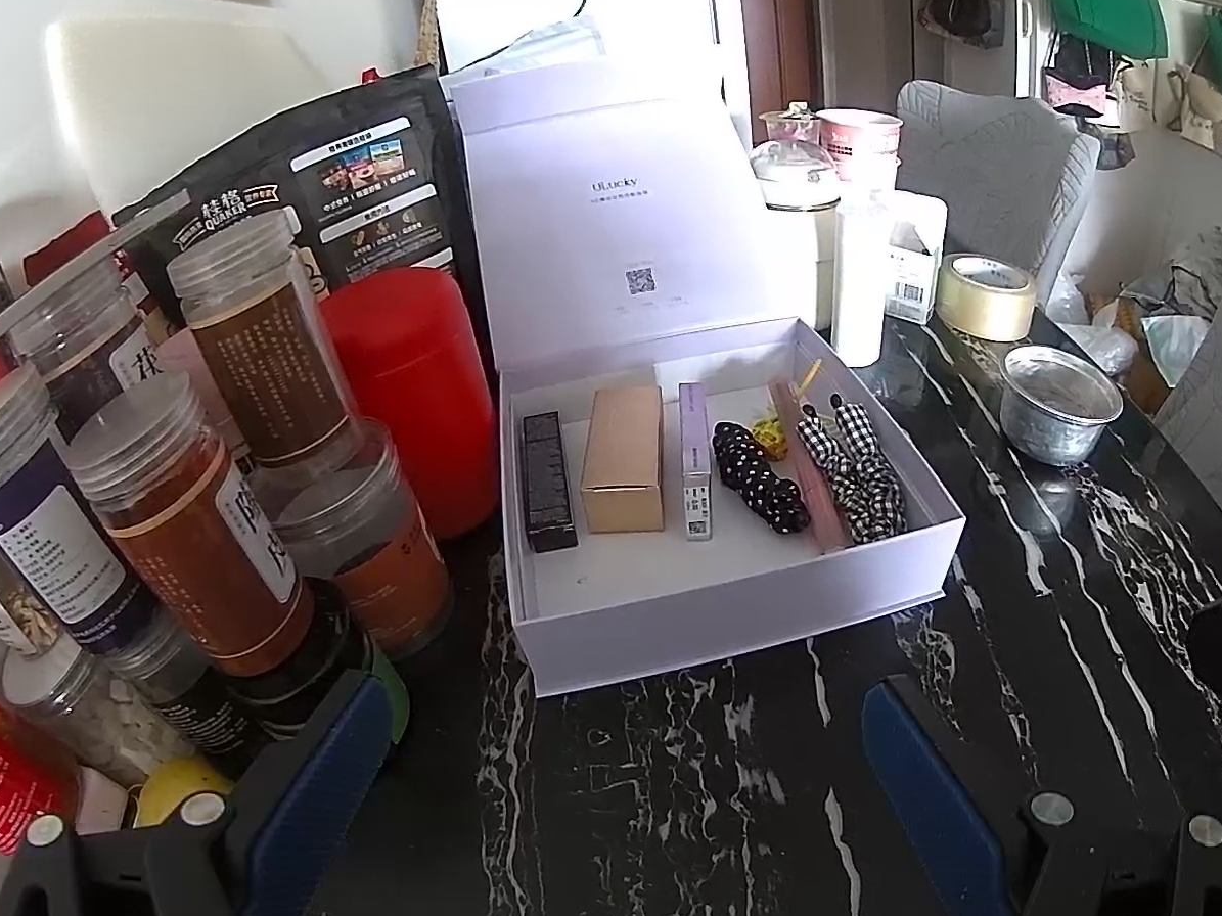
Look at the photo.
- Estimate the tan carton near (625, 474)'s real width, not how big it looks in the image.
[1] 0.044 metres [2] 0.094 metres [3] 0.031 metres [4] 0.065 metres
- [1] 0.044 metres
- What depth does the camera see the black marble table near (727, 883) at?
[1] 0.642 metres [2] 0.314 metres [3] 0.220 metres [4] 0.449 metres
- [3] 0.220 metres
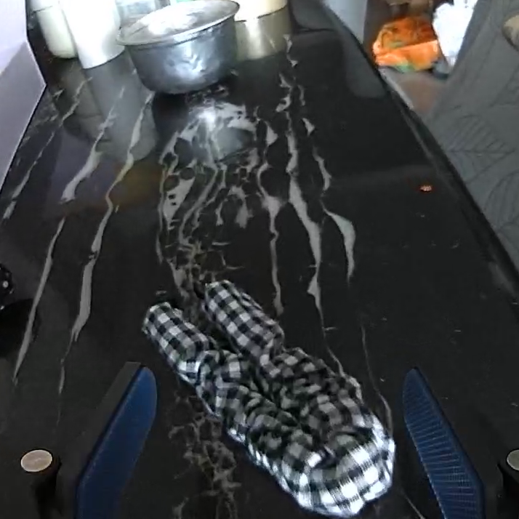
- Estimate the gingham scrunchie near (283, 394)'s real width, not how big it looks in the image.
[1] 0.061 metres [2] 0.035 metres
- [2] 0.035 metres
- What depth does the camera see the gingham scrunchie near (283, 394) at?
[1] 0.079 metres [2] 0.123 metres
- [2] 0.123 metres
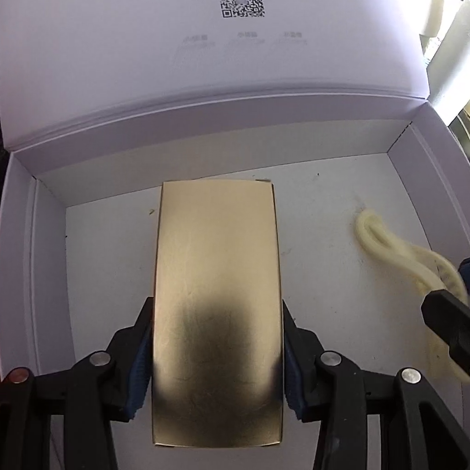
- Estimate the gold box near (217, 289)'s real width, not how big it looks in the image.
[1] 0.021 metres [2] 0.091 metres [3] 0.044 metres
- [3] 0.044 metres
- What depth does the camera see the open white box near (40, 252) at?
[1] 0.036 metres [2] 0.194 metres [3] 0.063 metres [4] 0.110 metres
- [4] 0.110 metres
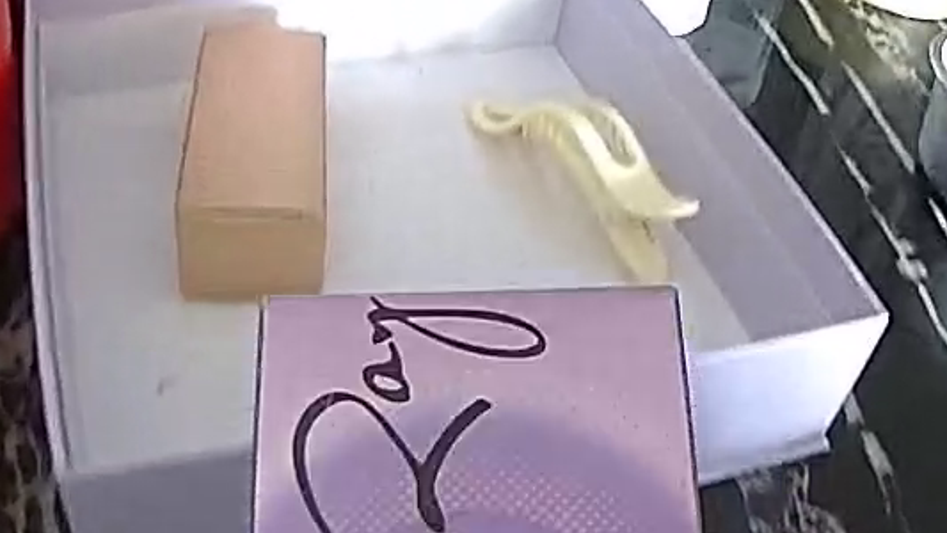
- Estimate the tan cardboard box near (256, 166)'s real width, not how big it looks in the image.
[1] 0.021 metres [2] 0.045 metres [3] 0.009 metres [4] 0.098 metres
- [2] 0.045 metres
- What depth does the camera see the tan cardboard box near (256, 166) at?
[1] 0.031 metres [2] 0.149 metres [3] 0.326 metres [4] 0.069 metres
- [3] 0.326 metres
